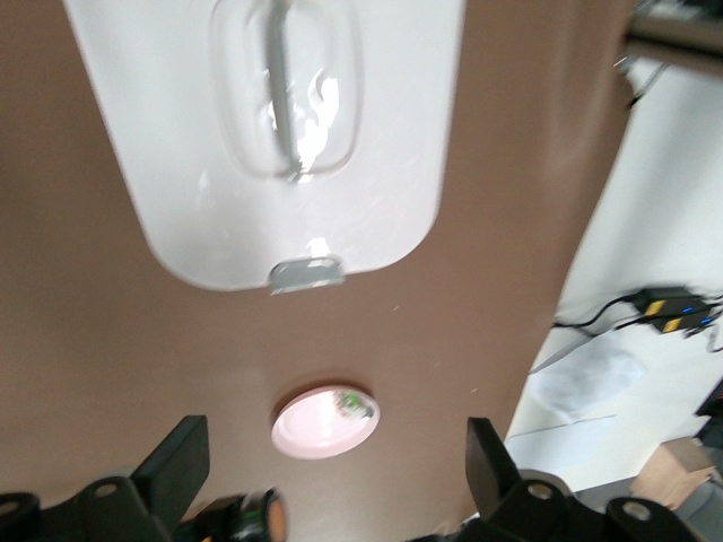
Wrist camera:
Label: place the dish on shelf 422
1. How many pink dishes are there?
Just one
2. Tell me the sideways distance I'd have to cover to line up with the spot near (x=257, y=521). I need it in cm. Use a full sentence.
Seen from the wrist camera, the spot near (x=257, y=521) is offset from the fingertips by 5.6 centimeters left.
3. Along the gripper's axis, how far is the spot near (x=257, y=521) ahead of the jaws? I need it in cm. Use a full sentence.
Ignoring sideways offset, the spot near (x=257, y=521) is ahead of the fingertips along the tool axis by 9.2 centimeters.
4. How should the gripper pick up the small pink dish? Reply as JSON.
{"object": "small pink dish", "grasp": "pinch opposite sides of the rim", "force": "gentle", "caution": "keep it level so the contents stay inside"}
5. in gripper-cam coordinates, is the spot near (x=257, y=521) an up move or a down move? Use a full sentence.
To face the spot near (x=257, y=521) head-on, the arm should shift in its camera frame down.
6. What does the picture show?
A robot gripper's view of a brown surface with a large white lid-like object and a small round pink dish, beside a white area with black devices, cables and a wooden block.
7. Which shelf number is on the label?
Shelf 422
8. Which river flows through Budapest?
The Danube
